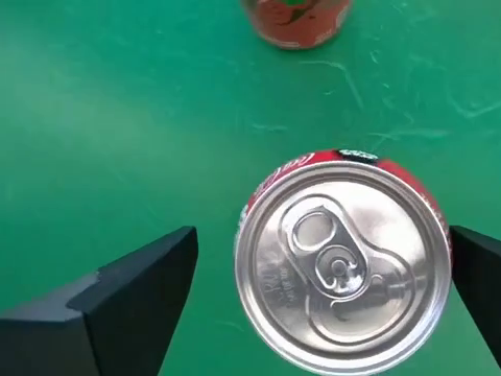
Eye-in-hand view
the orange can @ <296, 24> forward offset from the gripper tips along the tool axis (millimeters): 102
left or right from the gripper to the orange can @ <296, 24>: left
Up or down in image to aim the fingers at the orange can @ <296, 24>: up
